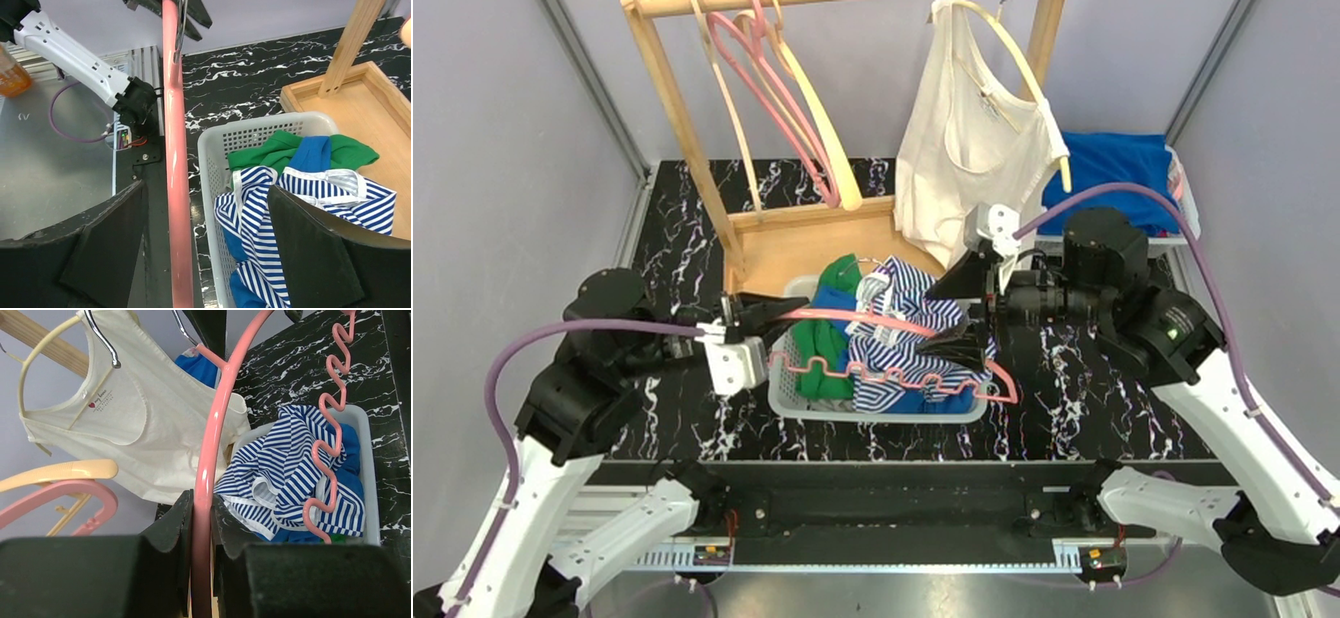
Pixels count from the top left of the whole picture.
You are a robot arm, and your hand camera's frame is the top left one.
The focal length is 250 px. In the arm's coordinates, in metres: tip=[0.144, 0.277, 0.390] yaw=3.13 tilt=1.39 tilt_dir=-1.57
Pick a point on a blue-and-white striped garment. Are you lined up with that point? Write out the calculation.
Blue-and-white striped garment: at (257, 218)
Spot straight below the gripper: (221, 257)
Offset right in the image ≈ 0.052 m
Offset up in the image ≈ 0.037 m
Image right, in the arm's axes = (cos(yaw), sin(yaw)) = (cos(3.13), sin(3.13)) = (-1.000, 0.012)
Image up, in the arm's axes = (-sin(yaw), cos(yaw)) = (-0.012, -1.000)
Move = offset right * image right + offset up * image up = 0.052 * (-1.000, 0.012) + 0.037 * (-0.012, -1.000) = (-0.052, -0.036) m
Target = tip + move = (0.144, 0.277) + (-0.052, -0.036) = (0.092, 0.241) m
Length of the move = sqrt((-0.052)^2 + (-0.036)^2) = 0.063 m
Lined up (within 0.02 m)? 0.063 >= 0.02, so no
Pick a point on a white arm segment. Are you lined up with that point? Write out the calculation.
White arm segment: at (70, 47)
Spot straight below the gripper: (221, 257)
Offset right in the image ≈ -0.259 m
Offset up in the image ≈ 0.341 m
Image right, in the arm's axes = (cos(yaw), sin(yaw)) = (cos(3.13), sin(3.13)) = (-1.000, 0.012)
Image up, in the arm's axes = (-sin(yaw), cos(yaw)) = (-0.012, -1.000)
Move = offset right * image right + offset up * image up = -0.259 * (-1.000, 0.012) + 0.341 * (-0.012, -1.000) = (0.255, -0.344) m
Target = tip + move = (0.144, 0.277) + (0.255, -0.344) = (0.399, -0.067) m
Length of the move = sqrt(0.255^2 + (-0.344)^2) = 0.428 m
Lined up (within 0.02 m)? 0.428 >= 0.02, so no
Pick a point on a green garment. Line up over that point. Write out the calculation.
Green garment: at (276, 150)
Spot straight below the gripper: (221, 257)
Offset right in the image ≈ 0.112 m
Offset up in the image ≈ 0.193 m
Image right, in the arm's axes = (cos(yaw), sin(yaw)) = (cos(3.13), sin(3.13)) = (-1.000, 0.012)
Image up, in the arm's axes = (-sin(yaw), cos(yaw)) = (-0.012, -1.000)
Move = offset right * image right + offset up * image up = 0.112 * (-1.000, 0.012) + 0.193 * (-0.012, -1.000) = (-0.114, -0.192) m
Target = tip + move = (0.144, 0.277) + (-0.114, -0.192) = (0.030, 0.085) m
Length of the move = sqrt((-0.114)^2 + (-0.192)^2) = 0.223 m
Already lined up (within 0.02 m)? 0.223 >= 0.02, so no
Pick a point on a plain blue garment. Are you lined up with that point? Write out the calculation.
Plain blue garment: at (314, 150)
Spot straight below the gripper: (221, 257)
Offset right in the image ≈ 0.169 m
Offset up in the image ≈ 0.169 m
Image right, in the arm's axes = (cos(yaw), sin(yaw)) = (cos(3.13), sin(3.13)) = (-1.000, 0.012)
Image up, in the arm's axes = (-sin(yaw), cos(yaw)) = (-0.012, -1.000)
Move = offset right * image right + offset up * image up = 0.169 * (-1.000, 0.012) + 0.169 * (-0.012, -1.000) = (-0.171, -0.167) m
Target = tip + move = (0.144, 0.277) + (-0.171, -0.167) = (-0.027, 0.110) m
Length of the move = sqrt((-0.171)^2 + (-0.167)^2) = 0.239 m
Lined up (within 0.02 m)? 0.239 >= 0.02, so no
